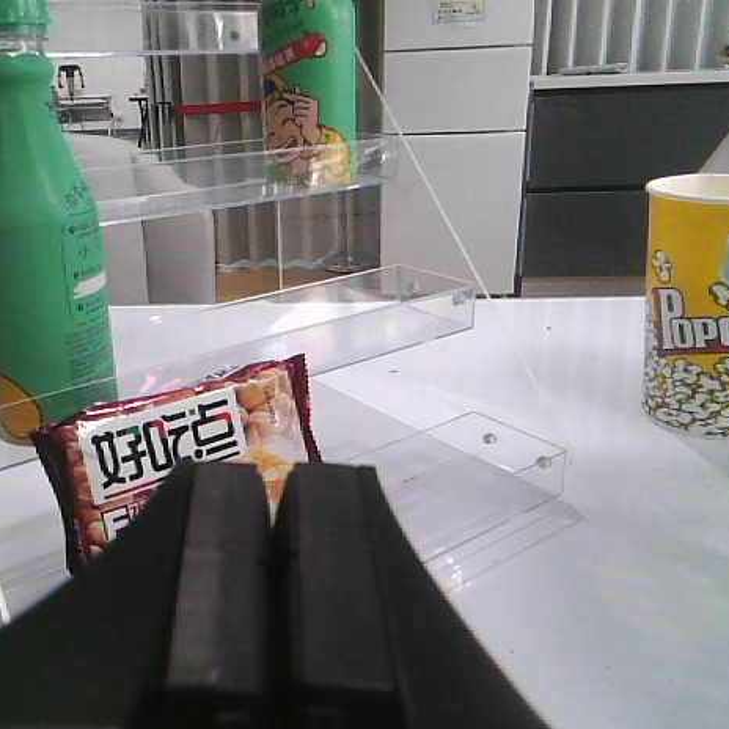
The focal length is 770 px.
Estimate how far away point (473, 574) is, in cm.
43.1
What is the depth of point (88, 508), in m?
0.339
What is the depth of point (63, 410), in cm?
36.9
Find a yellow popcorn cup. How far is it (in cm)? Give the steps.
Pixel: (699, 315)
Edges: (707, 433), (713, 173)
Size in the image = √((713 - 707)² + (433 - 173)²) = 260 px
Physical size ≈ 19.7 cm
Distance = focal length × physical size / size in the image = 770 × 19.7 / 260 = 58.3 cm
